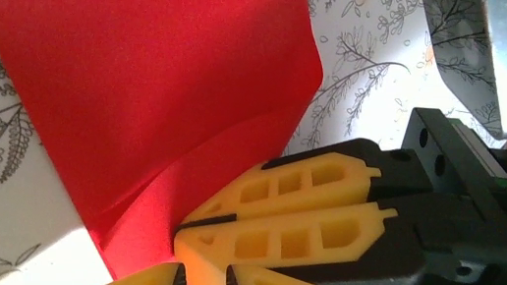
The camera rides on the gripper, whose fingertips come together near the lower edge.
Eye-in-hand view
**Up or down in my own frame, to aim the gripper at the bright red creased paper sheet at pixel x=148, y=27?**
up

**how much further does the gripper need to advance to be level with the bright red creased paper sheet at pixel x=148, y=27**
0.031m

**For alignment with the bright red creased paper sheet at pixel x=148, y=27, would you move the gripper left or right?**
left

